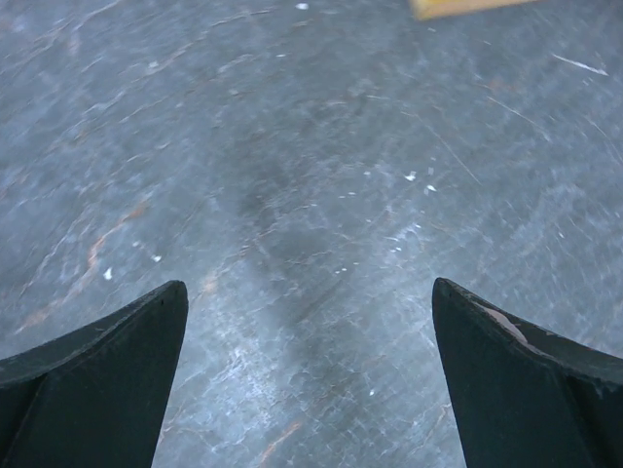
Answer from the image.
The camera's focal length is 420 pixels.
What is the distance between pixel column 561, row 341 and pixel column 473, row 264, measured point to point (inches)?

approximately 14.7 inches

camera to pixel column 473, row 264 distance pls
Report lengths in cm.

approximately 44.2 centimeters

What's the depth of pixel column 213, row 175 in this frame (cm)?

approximately 41.3 centimeters

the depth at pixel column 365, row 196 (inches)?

approximately 16.8 inches

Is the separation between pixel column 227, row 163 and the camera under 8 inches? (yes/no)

no

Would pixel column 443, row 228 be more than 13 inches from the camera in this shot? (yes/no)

yes

